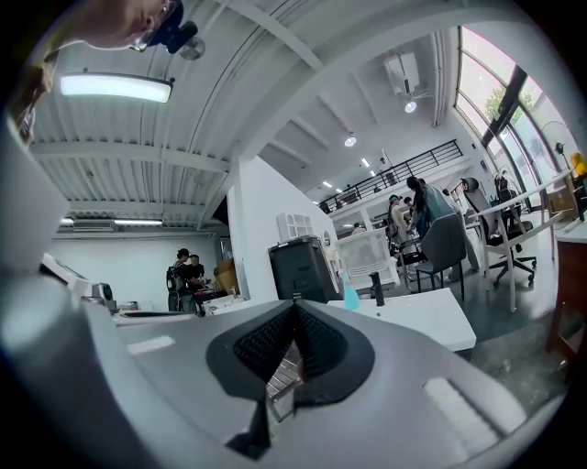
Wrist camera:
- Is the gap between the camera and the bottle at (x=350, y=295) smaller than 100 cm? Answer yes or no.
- Yes.
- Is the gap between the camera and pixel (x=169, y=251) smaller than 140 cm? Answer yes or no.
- No.
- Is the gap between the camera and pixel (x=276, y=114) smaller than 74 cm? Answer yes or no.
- No.
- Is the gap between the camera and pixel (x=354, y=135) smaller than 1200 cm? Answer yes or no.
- Yes.
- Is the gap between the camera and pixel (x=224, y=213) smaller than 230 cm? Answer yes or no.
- No.
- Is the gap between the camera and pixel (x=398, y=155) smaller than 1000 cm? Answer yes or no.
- Yes.
